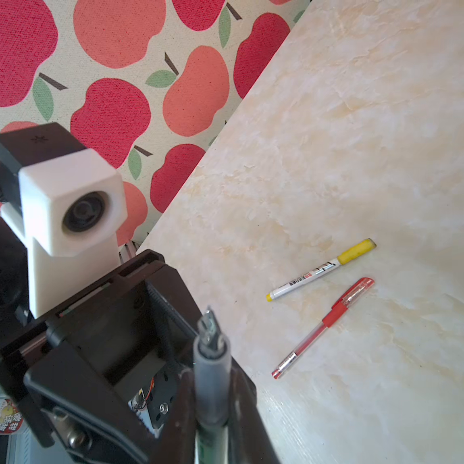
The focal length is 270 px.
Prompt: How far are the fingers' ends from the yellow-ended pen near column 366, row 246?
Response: About 27.5 centimetres.

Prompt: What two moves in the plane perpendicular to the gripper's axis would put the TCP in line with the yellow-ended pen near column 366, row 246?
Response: Right: 17.8 centimetres and down: 6.4 centimetres.

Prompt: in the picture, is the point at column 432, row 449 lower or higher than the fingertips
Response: Lower.

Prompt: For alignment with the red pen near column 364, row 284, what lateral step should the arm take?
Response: Right: 16.9 centimetres.

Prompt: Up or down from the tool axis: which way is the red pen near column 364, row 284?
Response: Down.

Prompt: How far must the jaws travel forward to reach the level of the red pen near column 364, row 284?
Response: About 17.4 centimetres.

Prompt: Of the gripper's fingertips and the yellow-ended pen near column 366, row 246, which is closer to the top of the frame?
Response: The yellow-ended pen near column 366, row 246.

